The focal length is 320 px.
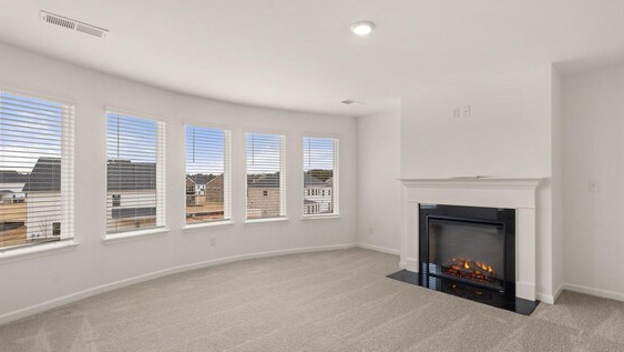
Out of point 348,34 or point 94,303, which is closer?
point 348,34

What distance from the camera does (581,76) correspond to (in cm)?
374

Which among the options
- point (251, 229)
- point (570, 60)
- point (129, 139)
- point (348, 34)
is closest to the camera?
point (348, 34)

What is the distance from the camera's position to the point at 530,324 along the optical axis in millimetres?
2921

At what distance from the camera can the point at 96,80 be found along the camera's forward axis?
377 centimetres

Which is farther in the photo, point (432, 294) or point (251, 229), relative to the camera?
point (251, 229)

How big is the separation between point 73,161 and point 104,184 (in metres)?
0.42

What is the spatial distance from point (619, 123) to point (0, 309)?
21.4ft

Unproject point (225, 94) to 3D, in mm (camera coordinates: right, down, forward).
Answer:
(-1255, -1175, 4674)

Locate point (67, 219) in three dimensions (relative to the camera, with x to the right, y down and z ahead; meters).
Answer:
(-2.69, 0.48, 3.54)

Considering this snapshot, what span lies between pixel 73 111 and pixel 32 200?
1025 mm

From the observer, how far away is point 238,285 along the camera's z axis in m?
4.03

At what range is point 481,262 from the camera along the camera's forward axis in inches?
155

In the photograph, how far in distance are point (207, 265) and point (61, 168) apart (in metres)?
2.34

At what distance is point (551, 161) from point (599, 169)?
0.73 m

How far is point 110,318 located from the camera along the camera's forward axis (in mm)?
3108

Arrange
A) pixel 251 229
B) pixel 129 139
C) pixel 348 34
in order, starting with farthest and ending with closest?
pixel 251 229, pixel 129 139, pixel 348 34

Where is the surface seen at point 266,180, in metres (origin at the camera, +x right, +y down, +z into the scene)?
(-0.79, 0.08, 5.61)

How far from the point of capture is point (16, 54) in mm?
3109

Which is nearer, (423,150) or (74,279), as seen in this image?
(74,279)

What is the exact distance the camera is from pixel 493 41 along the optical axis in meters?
2.89

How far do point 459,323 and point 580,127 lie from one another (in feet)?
8.97

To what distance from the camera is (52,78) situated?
338cm
